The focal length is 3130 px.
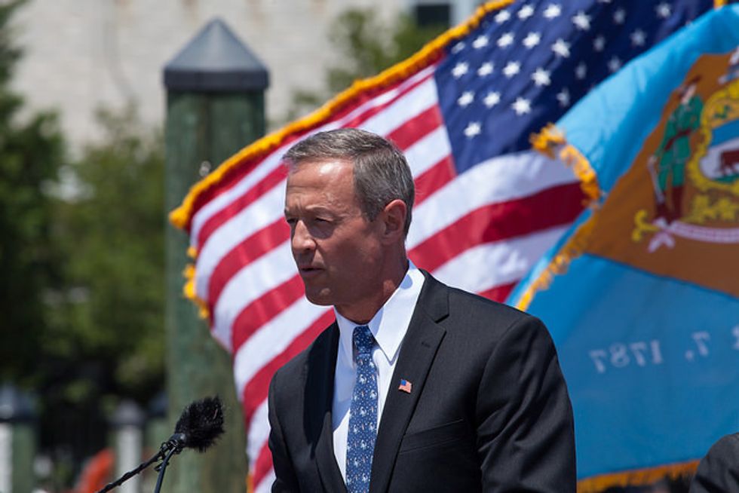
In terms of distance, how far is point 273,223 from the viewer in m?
11.8

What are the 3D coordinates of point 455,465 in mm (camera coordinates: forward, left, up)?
(6516, -180, -456)

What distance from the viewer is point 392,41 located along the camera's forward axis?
4169cm

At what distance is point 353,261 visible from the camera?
6707 mm

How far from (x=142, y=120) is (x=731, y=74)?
59.6 m

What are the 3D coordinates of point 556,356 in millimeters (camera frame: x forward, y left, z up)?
(6617, -395, -234)

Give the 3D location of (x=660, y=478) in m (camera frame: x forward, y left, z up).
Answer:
(11.30, -1.05, -0.84)

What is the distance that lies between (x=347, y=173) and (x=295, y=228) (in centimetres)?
20

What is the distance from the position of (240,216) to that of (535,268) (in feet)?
5.74

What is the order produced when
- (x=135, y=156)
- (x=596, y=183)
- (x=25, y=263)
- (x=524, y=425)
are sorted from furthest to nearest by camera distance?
(x=135, y=156) > (x=25, y=263) > (x=596, y=183) > (x=524, y=425)

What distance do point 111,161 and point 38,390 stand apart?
24.5ft

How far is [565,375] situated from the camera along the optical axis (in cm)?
1082

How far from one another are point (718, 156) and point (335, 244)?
4321 millimetres

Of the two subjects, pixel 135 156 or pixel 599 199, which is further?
pixel 135 156

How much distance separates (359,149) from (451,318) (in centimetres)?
43

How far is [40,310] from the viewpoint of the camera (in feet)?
154

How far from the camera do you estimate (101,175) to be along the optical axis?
56.2m

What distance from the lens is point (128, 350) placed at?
5681 cm

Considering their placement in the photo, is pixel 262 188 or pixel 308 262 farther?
pixel 262 188

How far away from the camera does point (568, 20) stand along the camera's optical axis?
11.2 meters

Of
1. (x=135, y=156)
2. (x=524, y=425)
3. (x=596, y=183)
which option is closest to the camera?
(x=524, y=425)

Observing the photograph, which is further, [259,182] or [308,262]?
[259,182]

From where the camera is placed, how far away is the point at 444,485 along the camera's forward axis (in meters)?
6.51
